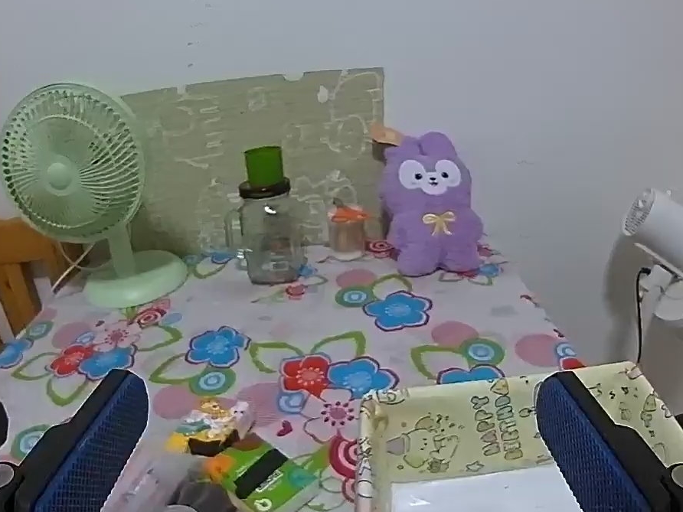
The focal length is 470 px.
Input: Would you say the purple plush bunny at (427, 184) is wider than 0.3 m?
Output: no
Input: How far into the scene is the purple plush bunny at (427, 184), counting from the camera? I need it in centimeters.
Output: 65.7 cm
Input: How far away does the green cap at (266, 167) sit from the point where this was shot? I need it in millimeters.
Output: 615 mm
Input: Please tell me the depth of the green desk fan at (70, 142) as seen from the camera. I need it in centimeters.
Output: 49.1 cm
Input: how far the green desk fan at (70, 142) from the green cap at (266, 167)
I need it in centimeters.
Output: 25.8 cm
